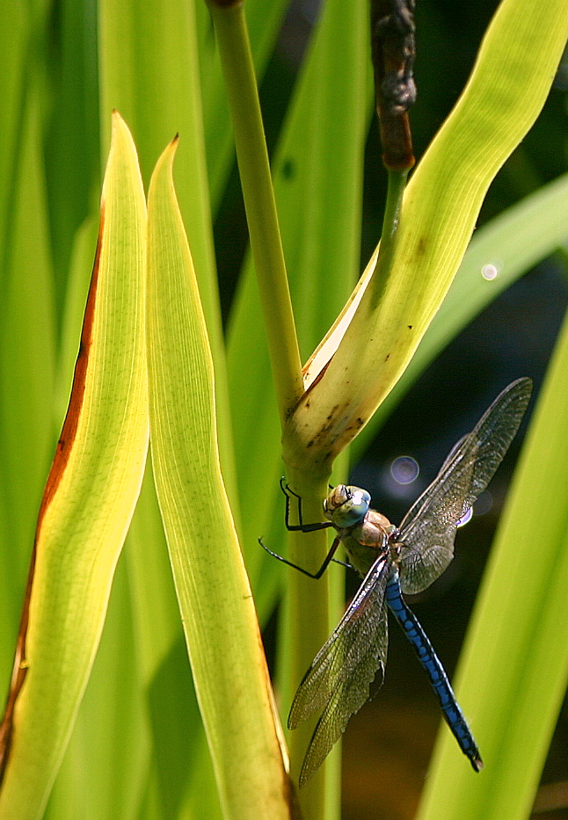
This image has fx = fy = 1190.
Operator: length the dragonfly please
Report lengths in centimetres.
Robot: Roughly 9.8 cm.
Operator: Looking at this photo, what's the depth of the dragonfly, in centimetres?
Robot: Roughly 25.9 cm.
